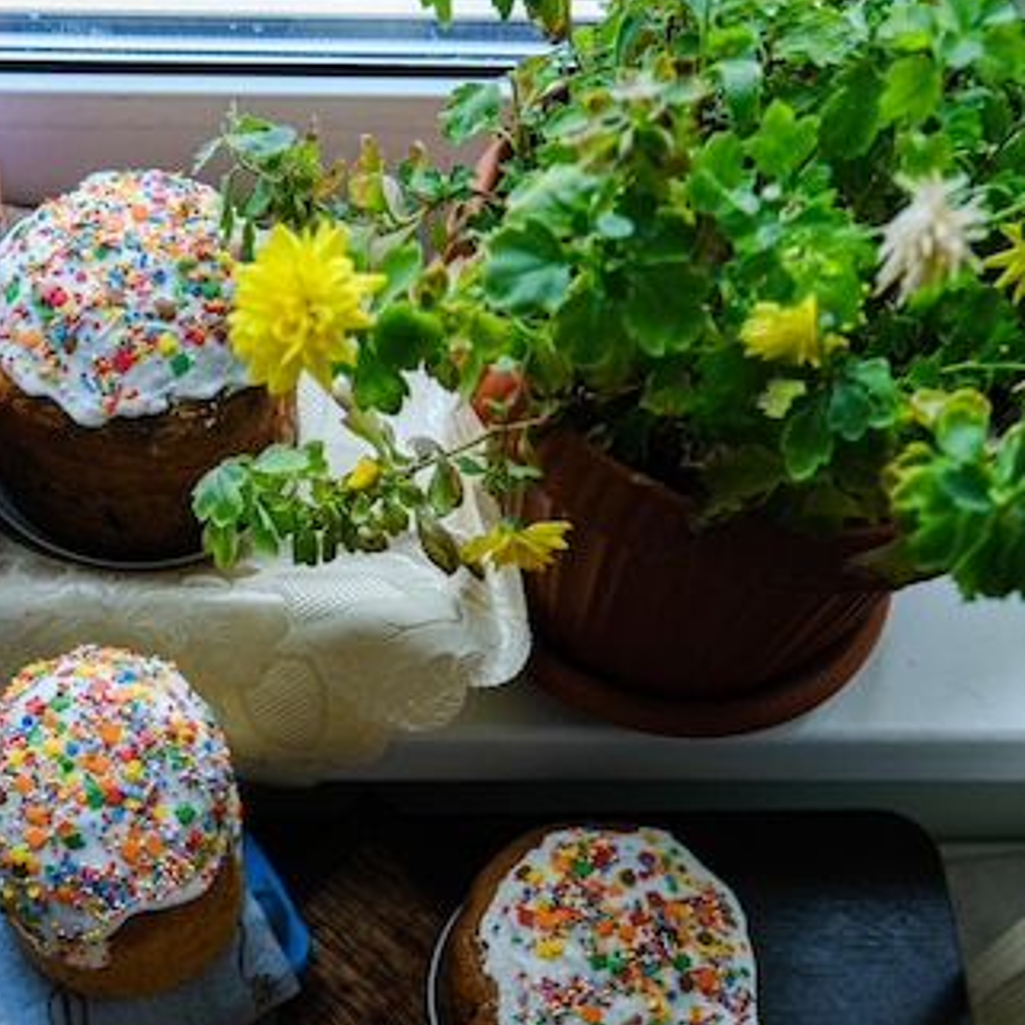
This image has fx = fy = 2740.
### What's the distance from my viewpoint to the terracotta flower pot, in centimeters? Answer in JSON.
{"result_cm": 107.5}

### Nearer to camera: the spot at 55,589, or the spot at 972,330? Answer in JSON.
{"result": "spot at 972,330"}

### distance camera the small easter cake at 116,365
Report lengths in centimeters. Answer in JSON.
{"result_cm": 101.2}

